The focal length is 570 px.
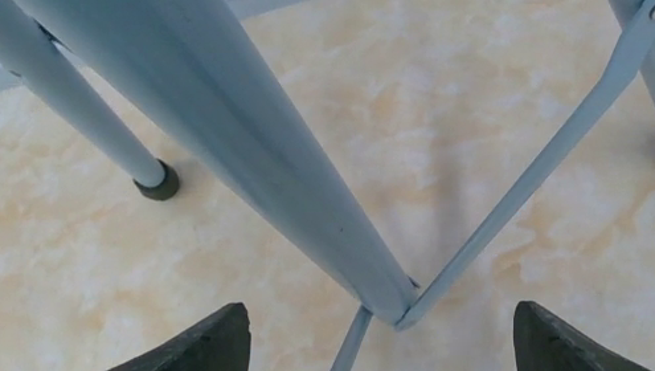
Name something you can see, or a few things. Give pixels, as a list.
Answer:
- thin tripod brace (536, 168)

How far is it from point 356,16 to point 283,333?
175 millimetres

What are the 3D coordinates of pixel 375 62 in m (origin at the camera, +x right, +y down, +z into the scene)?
(0.026, -0.064, 0.307)

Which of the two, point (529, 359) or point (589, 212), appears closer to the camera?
point (529, 359)

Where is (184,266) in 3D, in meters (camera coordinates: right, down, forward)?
(-0.069, 0.041, 0.290)

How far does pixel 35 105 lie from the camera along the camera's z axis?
0.37 metres

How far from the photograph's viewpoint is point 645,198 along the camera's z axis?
236mm

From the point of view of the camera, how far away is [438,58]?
0.30 meters

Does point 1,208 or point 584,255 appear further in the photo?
point 1,208

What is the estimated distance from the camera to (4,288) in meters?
0.32

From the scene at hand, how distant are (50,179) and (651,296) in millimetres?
314

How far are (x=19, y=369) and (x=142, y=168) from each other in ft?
0.39

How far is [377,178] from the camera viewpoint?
279mm

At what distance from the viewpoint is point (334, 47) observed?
0.32m

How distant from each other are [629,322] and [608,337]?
0.035 ft

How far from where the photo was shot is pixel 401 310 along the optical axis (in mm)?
221

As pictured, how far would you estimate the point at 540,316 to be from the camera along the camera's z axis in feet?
0.40

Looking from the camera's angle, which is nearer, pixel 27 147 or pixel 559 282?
pixel 559 282
